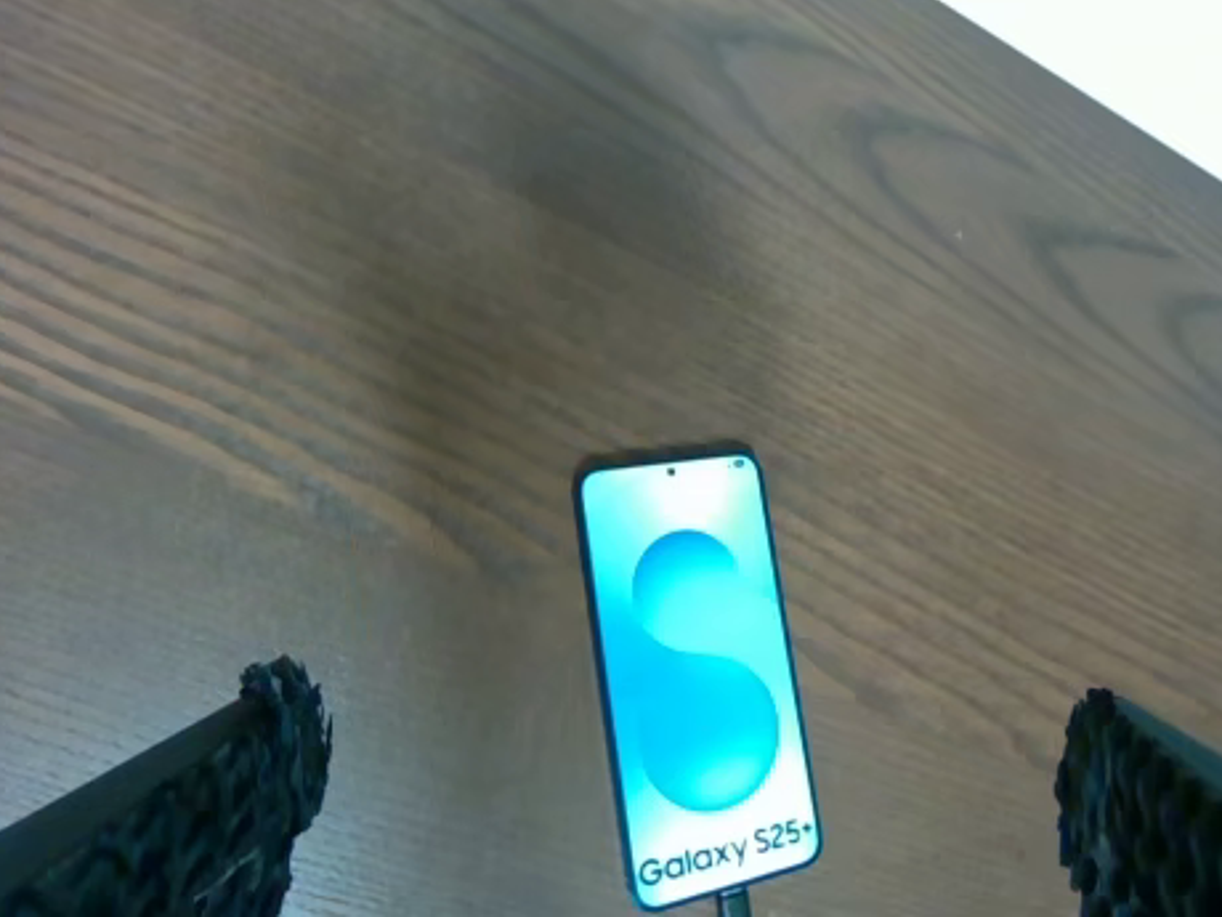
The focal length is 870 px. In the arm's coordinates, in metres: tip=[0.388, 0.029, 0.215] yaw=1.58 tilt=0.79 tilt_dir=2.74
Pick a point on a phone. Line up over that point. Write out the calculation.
Phone: pixel (718, 814)
Where the gripper would land: (445, 684)
Error right in the image ≈ 0.098 m
Error up in the image ≈ -0.045 m
Image right, in the arm's axes = (cos(yaw), sin(yaw)) = (cos(1.58), sin(1.58)) = (-0.009, 1.000)
Image up, in the arm's axes = (-sin(yaw), cos(yaw)) = (-1.000, -0.009)
Move = error right · image right + error up · image up = 0.098 · (-0.009, 1.000) + (-0.045) · (-1.000, -0.009) = (0.044, 0.098) m
Goal = tip + move = (0.388, 0.029) + (0.044, 0.098) = (0.432, 0.127) m
Distance to move = √(0.044² + 0.098²) = 0.107 m
Already lined up (within 0.02 m)? 0.107 ≥ 0.02, so no
